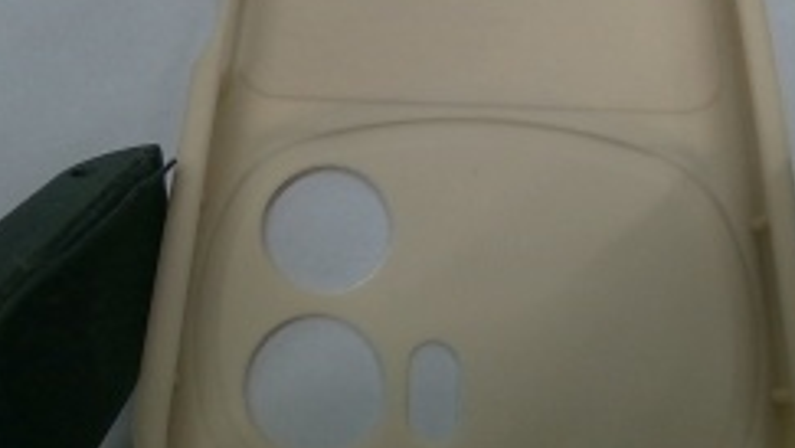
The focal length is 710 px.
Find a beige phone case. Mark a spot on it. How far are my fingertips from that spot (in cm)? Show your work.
Where the fingertips would meet: at (473, 184), depth ≈ 11.4 cm
Beige phone case: at (492, 53), depth ≈ 11.0 cm
Ahead = object depth − fingertip depth = 11.0 − 11.4 = -0.4 cm
Right of the fingertips ≈ 0.3 cm
Down from the fingertips ≈ -2.0 cm
Straight-line distance = √(ahead² + right² + down²) = √((-0.4)² + 0.3² + (-2.0)²) = 2.1 cm
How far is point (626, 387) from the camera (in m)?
0.082
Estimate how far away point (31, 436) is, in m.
0.062
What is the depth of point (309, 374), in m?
0.083
